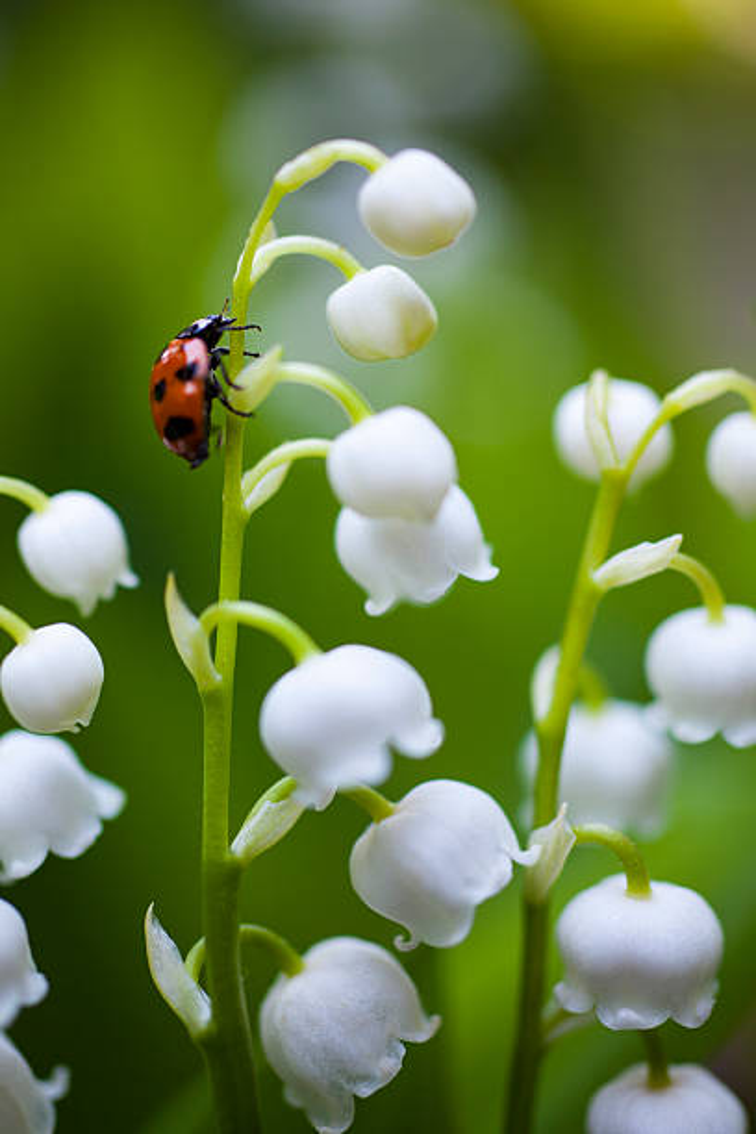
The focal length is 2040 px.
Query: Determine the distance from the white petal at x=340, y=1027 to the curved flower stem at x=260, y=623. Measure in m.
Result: 0.018 meters.
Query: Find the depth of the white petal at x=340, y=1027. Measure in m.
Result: 0.085 meters.
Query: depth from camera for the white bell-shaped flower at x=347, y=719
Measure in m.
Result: 0.076 meters.
